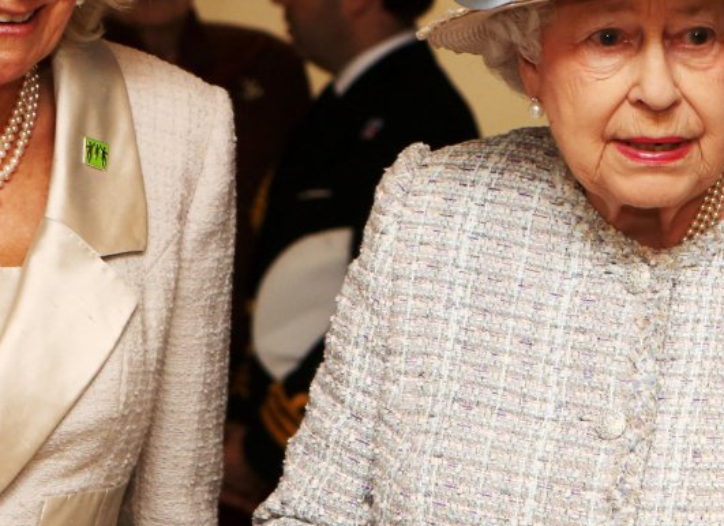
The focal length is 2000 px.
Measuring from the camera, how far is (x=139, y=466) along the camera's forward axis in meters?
2.32

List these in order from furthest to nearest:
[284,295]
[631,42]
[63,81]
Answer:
[284,295] > [63,81] > [631,42]

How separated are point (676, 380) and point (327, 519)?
0.38 m

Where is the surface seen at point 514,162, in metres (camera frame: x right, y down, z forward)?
(0.16, -0.11, 2.16)

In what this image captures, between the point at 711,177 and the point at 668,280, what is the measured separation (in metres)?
0.14

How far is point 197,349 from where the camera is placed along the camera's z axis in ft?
7.56

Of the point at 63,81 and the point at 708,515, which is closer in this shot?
the point at 708,515

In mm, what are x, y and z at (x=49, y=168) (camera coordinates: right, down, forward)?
(-361, -110, 2304)

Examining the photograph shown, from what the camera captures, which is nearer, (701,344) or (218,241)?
(701,344)

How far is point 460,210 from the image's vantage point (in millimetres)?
2123

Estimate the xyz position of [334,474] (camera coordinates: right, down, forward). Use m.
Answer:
(-0.03, 0.22, 2.06)

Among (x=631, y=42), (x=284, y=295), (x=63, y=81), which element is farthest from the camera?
(x=284, y=295)

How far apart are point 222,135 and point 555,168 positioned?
433 millimetres

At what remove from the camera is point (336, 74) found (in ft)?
13.2

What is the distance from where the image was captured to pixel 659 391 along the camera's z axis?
6.49 ft

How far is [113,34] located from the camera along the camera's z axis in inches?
155

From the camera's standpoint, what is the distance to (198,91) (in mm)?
2395

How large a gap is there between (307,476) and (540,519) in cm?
26

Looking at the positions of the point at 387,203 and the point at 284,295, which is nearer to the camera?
the point at 387,203

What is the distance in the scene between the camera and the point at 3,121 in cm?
230

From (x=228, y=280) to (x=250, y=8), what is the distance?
262 cm

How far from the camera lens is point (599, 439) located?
197 cm

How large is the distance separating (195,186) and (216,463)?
331 millimetres
